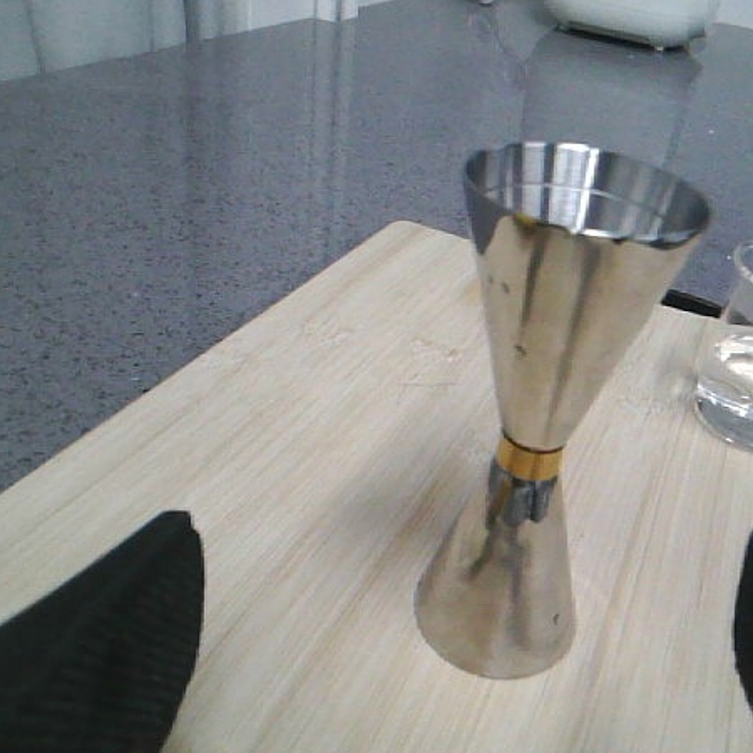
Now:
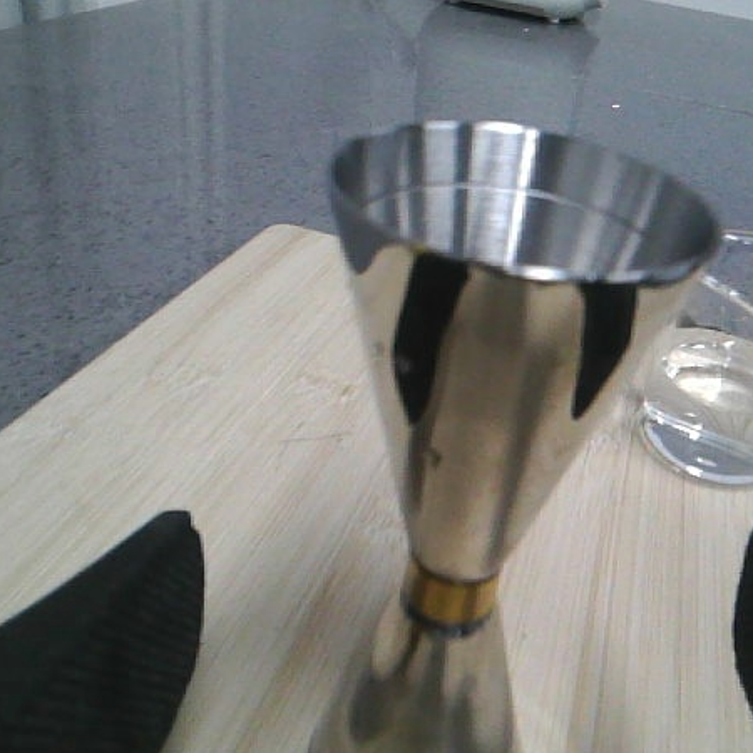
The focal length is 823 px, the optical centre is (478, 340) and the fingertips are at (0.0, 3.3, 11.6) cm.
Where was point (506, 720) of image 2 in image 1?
[562, 569]
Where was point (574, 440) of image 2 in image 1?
[613, 348]
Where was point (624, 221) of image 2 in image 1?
[652, 210]
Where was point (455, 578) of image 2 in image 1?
[531, 446]
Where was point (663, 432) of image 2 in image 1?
[714, 409]
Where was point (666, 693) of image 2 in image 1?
[690, 586]
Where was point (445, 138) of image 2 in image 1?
[538, 153]
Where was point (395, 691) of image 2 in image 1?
[486, 528]
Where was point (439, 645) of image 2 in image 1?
[517, 495]
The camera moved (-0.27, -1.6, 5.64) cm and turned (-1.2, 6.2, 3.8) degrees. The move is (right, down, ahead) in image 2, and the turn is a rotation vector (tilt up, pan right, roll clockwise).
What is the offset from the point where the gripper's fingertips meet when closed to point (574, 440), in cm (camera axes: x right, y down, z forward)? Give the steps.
Match in image 1: (613, 348)
Lens distortion: small
With the camera's turn undone = (613, 348) rotated by (1.2, -6.2, -3.8) degrees = (523, 325)
Disparity in y = 325 − 440 = -115 px
Pixels from centre = 325 − 340 = -15 px
Depth = (focal length × move down − pixels from centre × move ahead) / disparity = (823 × (-1.6) − (-15) × 5.64) / (-115) = (-1316.8 − (-84.6)) / (-115) = -1232.2 / (-115) = 10.7 cm
Right of the camera = (x − centre x) × depth / focal length = (574 − 478) × 10.7 / 823 = 1.2 cm
Down from the camera = (y − centre y) × depth / focal length = (440 − 340) × 10.7 / 823 = 1.3 cm
From the fingertips = (right, down, depth) − fingertips = (1.2, 1.3, 10.7) − (0.0, 3.3, 11.6) = (1.2, -2.0, -0.9) cm
Would the fingertips close on that exact spot? no
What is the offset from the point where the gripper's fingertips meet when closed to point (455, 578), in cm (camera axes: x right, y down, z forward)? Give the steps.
Match in image 1: (531, 446)
Lens distortion: small
With the camera's turn undone = (531, 446) rotated by (1.2, -6.2, -3.8) degrees = (448, 428)
Disparity in y = 428 − 578 = -150 px
Pixels from centre = 428 − 340 = 88 px
Depth = (focal length × move down − pixels from centre × move ahead) / disparity = (823 × (-1.6) − 88 × 5.64) / (-150) = (-1316.8 − 496.32) / (-150) = -1813.12 / (-150) = 12.1 cm
Right of the camera = (x − centre x) × depth / focal length = (455 − 478) × 12.1 / 823 = -0.3 cm
Down from the camera = (y − centre y) × depth / focal length = (578 − 340) × 12.1 / 823 = 3.5 cm
From the fingertips = (right, down, depth) − fingertips = (-0.3, 3.5, 12.1) − (0.0, 3.3, 11.6) = (-0.3, 0.2, 0.5) cm
Would the fingertips close on that exact spot? yes
